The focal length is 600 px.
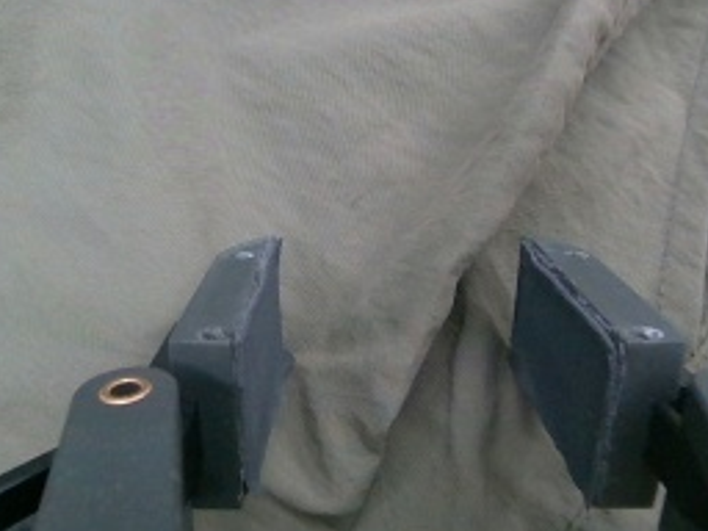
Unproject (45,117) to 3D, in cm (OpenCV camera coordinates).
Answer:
(-8.5, -4.1, 16.3)

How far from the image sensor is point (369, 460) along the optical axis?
0.367 ft

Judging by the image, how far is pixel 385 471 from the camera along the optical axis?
0.115 metres

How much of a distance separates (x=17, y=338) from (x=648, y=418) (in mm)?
125

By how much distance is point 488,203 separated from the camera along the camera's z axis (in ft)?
0.455

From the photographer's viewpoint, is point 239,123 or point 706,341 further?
point 239,123

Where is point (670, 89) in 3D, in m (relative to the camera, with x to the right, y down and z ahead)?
(0.089, -0.050, 0.168)

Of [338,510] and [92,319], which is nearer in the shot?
[338,510]

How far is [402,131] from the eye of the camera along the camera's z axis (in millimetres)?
163

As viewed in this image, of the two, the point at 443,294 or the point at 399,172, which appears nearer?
the point at 443,294

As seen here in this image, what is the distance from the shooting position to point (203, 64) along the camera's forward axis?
0.171 meters

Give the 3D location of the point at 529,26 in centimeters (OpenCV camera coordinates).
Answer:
(5.1, -7.0, 17.3)

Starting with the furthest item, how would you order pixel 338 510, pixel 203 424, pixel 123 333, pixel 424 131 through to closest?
pixel 424 131 → pixel 123 333 → pixel 338 510 → pixel 203 424

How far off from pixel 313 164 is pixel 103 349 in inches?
2.73

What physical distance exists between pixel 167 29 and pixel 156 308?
0.293 ft

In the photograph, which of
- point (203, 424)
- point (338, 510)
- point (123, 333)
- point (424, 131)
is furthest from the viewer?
point (424, 131)

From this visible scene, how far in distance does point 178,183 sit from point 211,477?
0.328ft

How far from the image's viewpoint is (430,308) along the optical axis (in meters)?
0.124

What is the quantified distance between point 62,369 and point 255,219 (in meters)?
0.055

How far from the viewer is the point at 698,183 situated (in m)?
0.150

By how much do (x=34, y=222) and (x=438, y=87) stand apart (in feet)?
0.368

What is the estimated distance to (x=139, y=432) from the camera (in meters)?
0.060

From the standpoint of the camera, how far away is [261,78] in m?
0.167
